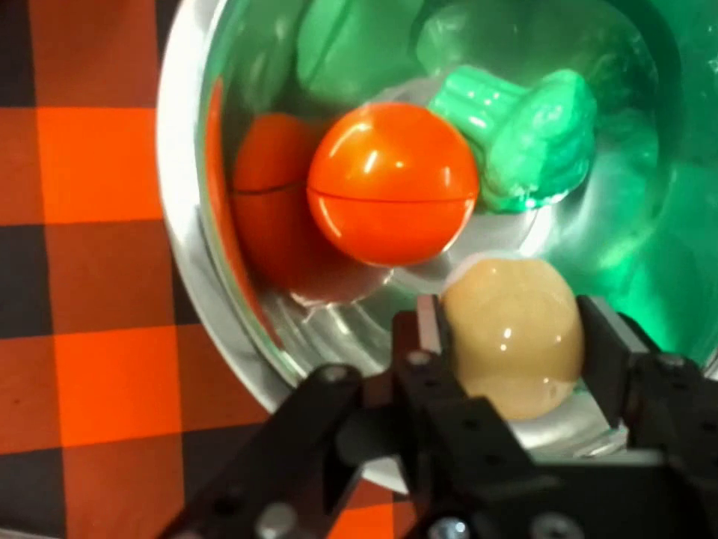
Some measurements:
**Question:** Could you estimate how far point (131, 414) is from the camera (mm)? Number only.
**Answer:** 208

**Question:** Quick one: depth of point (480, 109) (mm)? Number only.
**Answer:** 181

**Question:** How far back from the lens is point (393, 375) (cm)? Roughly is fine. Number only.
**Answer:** 13

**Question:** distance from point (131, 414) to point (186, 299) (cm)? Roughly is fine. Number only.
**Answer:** 5

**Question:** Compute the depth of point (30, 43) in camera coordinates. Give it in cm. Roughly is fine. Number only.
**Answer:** 20

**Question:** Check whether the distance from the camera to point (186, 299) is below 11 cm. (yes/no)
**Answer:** No

